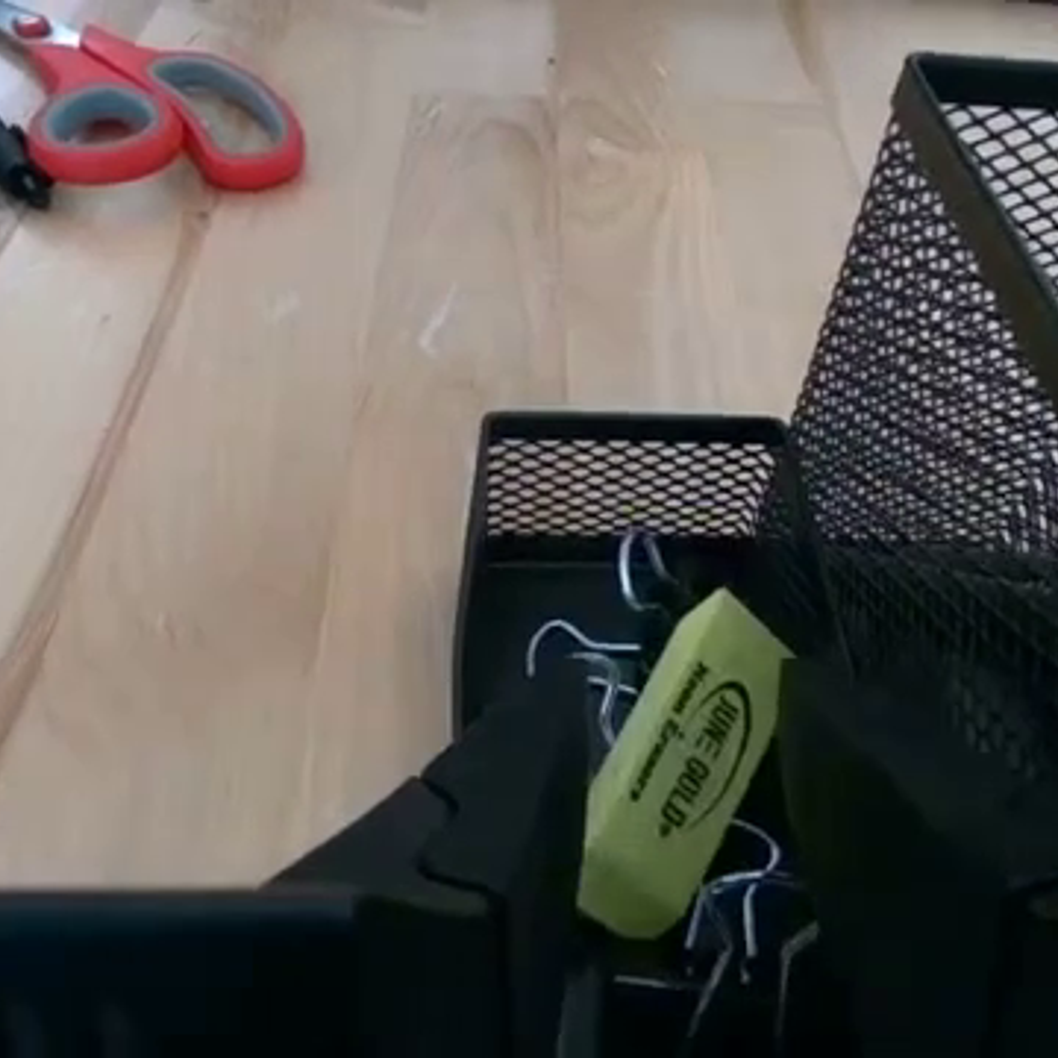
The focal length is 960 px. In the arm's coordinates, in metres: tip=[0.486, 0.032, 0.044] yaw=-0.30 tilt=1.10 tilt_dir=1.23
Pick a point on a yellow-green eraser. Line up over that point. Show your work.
Yellow-green eraser: pixel (677, 762)
Spot straight below the gripper: (644, 814)
Error right in the image ≈ 0.005 m
Error up in the image ≈ 0.008 m
Image right, in the arm's axes = (cos(yaw), sin(yaw)) = (cos(-0.30), sin(-0.30)) = (0.955, -0.296)
Image up, in the arm's axes = (-sin(yaw), cos(yaw)) = (0.296, 0.955)
Move = error right × image right + error up × image up = 0.005 × (0.955, -0.296) + 0.008 × (0.296, 0.955) = (0.007, 0.006) m
Target = tip + move = (0.486, 0.032) + (0.007, 0.006) = (0.493, 0.038) m
Length of the move = √(0.007² + 0.006²) = 0.009 m
Already lined up (within 0.02 m)? 0.009 < 0.02, so yes
